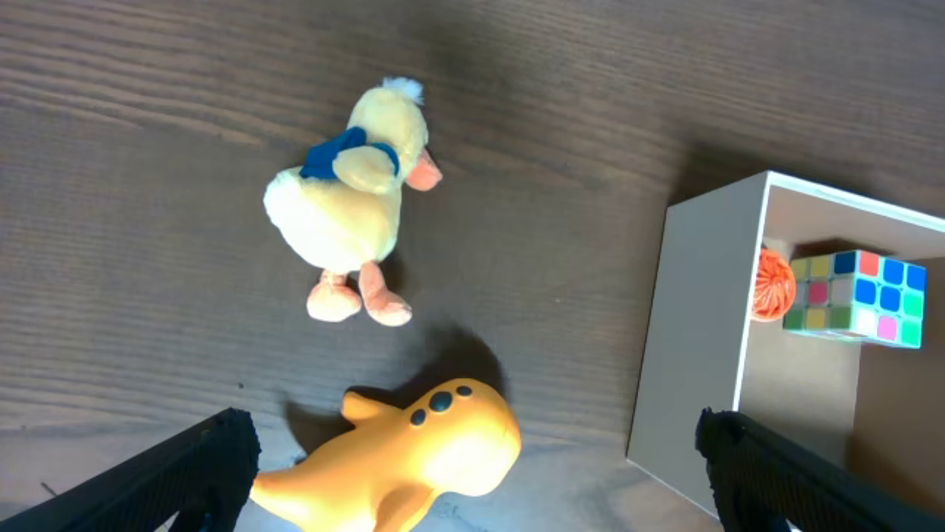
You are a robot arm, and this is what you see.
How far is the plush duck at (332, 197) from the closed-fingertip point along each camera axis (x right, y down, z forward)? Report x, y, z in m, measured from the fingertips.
(-0.077, -0.072, 0.166)
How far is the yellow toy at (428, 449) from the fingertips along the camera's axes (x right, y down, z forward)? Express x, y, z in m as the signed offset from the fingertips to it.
(-0.024, 0.064, 0.162)
